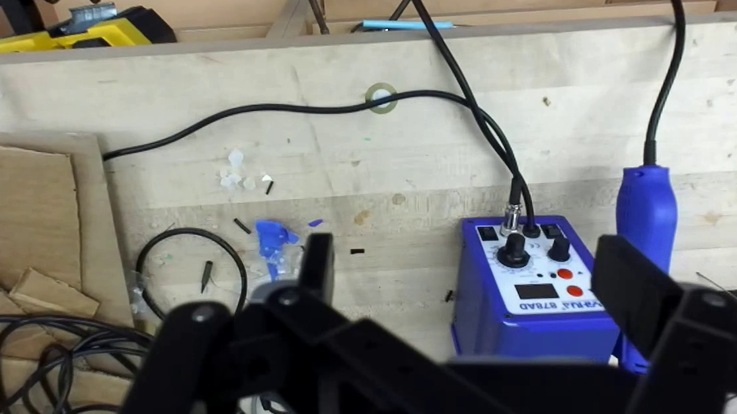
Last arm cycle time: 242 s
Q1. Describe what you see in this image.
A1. A wrist-camera view looks down on a wooden workbench with a boxy electronic unit with knobs and buttons, a handheld tool on a cable, loose black cords, bits of scrap and some cardboard, with dark gripper fingers in the foreground.

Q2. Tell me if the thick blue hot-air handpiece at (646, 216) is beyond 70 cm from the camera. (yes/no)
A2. No.

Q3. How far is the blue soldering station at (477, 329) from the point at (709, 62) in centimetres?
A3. 29.4 cm.

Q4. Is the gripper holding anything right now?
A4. No, nothing visible.

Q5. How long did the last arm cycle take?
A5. The last arm cycle took 242 s.

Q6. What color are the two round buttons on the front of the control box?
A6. They are red-orange.

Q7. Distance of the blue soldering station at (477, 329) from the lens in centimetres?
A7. 42.5 cm.

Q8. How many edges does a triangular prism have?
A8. A triangular prism has nine edges.

